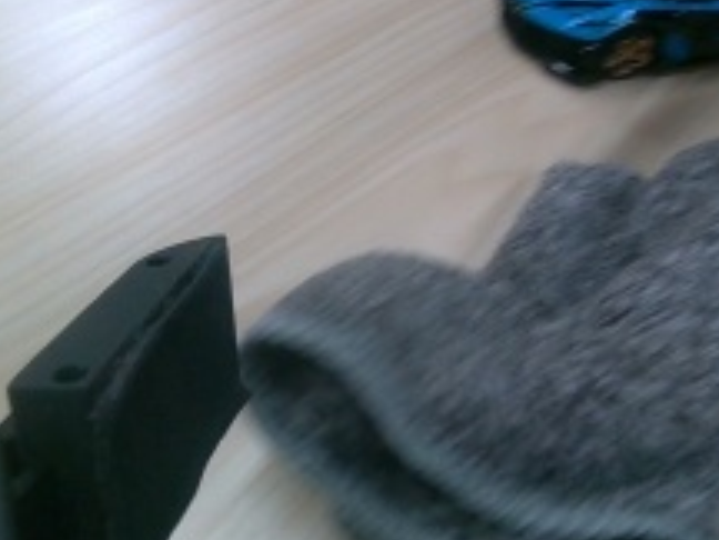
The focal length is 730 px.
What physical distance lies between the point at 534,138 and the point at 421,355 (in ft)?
0.373

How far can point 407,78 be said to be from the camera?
9.71 inches

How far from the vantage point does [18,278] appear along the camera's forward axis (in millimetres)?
197

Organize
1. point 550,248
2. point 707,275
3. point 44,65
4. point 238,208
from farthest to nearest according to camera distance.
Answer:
1. point 44,65
2. point 238,208
3. point 550,248
4. point 707,275

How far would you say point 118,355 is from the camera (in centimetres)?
7.0

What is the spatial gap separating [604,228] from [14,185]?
0.551 ft

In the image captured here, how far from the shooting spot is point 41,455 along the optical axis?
6.6 cm

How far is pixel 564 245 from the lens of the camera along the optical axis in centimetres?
19.0

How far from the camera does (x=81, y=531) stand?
67mm

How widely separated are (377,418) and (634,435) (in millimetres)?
50

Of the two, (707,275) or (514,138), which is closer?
(707,275)

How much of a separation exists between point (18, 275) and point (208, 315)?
5.22 inches

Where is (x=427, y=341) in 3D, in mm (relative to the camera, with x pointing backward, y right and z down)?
(-147, 14, 14)

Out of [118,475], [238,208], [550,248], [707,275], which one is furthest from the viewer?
[238,208]

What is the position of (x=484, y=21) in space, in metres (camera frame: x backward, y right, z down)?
(-0.266, 0.047, -0.094)

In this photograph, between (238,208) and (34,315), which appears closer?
(34,315)

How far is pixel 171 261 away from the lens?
88 millimetres

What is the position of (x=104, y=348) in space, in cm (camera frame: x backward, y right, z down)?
(-7.0, -2.4, 0.7)

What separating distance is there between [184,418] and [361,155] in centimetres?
15.6

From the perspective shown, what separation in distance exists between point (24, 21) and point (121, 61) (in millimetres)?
42

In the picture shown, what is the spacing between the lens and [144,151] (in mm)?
224

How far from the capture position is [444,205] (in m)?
0.214

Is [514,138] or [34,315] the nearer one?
[34,315]
